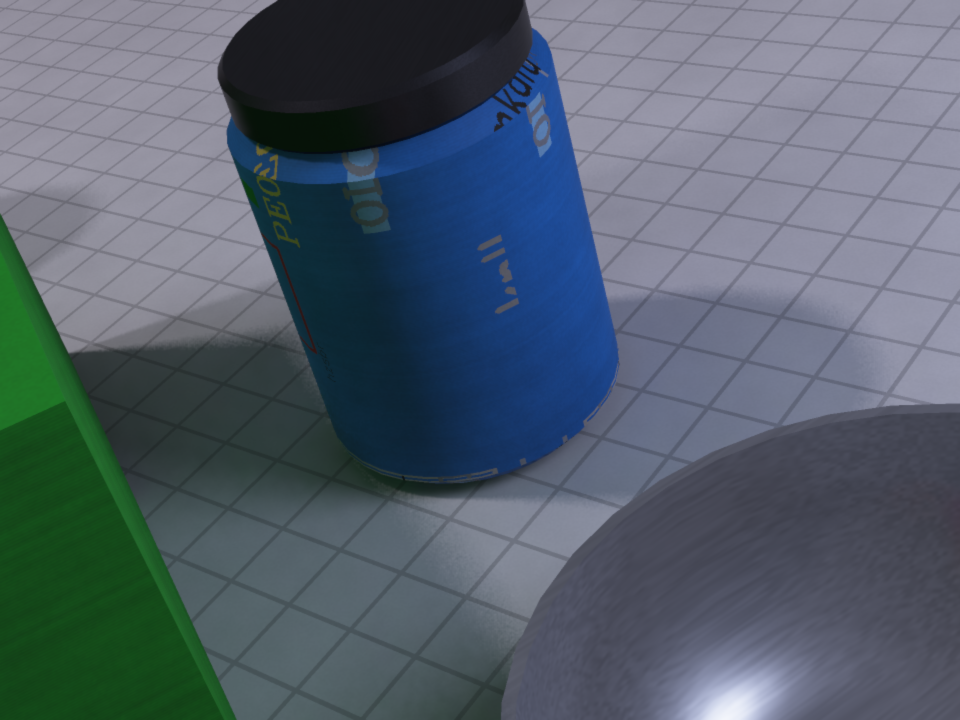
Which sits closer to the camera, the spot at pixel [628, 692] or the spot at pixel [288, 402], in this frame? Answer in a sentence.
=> Out of the spot at pixel [628, 692] and the spot at pixel [288, 402], closest to the camera is the spot at pixel [628, 692].
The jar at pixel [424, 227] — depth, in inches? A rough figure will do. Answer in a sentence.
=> The jar at pixel [424, 227] sits 16 inches from the camera.
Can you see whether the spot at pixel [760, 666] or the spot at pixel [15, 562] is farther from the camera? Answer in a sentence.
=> Of the pair the spot at pixel [760, 666] and the spot at pixel [15, 562], the one farther out is the spot at pixel [760, 666].
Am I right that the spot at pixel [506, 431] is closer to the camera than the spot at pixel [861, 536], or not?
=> No.
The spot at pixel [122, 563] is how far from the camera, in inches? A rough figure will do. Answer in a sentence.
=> The distance between the lens and the spot at pixel [122, 563] is 10 inches.
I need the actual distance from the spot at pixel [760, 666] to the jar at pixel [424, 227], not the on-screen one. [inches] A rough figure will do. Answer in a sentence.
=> Going straight from the spot at pixel [760, 666] to the jar at pixel [424, 227] covers 5 inches.
